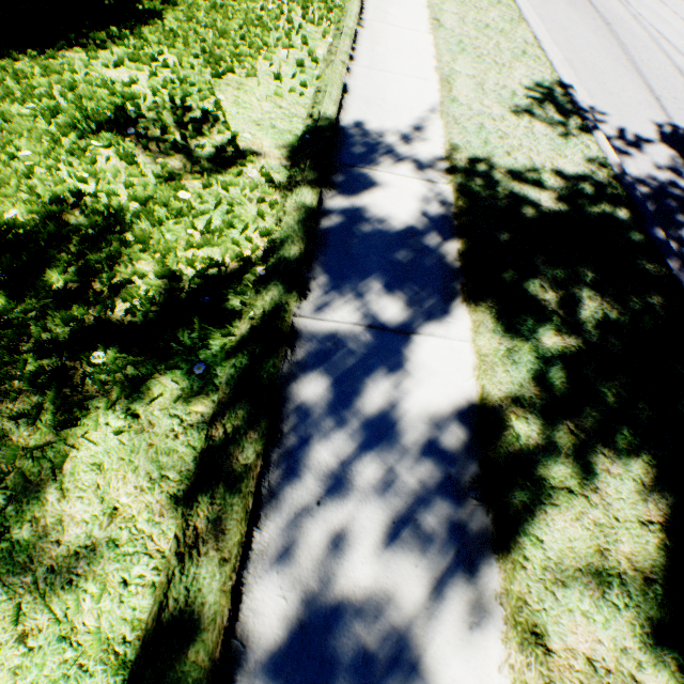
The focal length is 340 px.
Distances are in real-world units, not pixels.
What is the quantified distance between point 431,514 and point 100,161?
3593mm

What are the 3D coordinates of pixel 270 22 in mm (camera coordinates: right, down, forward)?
(-1015, -4555, 4883)

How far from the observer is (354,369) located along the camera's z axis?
80.4 inches

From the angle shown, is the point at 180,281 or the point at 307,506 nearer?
the point at 307,506

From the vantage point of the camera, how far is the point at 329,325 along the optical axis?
2184 millimetres

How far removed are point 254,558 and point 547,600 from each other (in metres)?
1.33

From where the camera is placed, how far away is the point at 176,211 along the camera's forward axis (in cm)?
258

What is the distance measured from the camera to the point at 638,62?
255 inches

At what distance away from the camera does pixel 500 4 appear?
6.91 m

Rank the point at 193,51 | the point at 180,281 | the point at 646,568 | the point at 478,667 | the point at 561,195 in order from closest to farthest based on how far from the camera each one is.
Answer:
the point at 478,667 → the point at 646,568 → the point at 180,281 → the point at 561,195 → the point at 193,51

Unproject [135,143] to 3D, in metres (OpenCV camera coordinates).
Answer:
(-1.84, -1.77, 3.05)

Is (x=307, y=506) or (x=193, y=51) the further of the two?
(x=193, y=51)

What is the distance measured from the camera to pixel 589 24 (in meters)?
7.51

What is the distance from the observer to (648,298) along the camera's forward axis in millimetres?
2742

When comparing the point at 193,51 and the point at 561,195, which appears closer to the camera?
the point at 561,195

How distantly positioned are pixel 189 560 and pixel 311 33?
647 centimetres

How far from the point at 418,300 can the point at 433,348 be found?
392 millimetres

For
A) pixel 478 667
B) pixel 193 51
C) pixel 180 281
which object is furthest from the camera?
pixel 193 51

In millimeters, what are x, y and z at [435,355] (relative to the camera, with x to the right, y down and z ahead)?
(594, 85, 2174)

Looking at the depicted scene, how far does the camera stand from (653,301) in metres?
2.73

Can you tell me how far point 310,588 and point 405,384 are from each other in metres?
1.11

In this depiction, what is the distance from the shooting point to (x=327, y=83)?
3.99 meters

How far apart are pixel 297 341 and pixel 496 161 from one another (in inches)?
119
